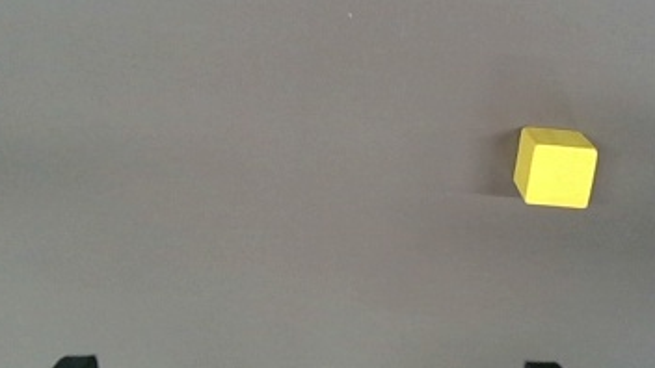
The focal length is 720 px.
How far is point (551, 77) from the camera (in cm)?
58.2
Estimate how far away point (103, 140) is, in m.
0.598
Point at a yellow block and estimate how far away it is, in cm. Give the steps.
Position in the image: (557, 160)
Edges: (551, 204), (560, 130)
Apparent size = √((560 − 551)² + (204 − 130)²) = 75 px
Real size ≈ 5.9 cm
Depth = focal length × real size ÷ apparent size = 720 × 5.9 ÷ 75 = 56.6 cm
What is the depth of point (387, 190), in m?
0.609
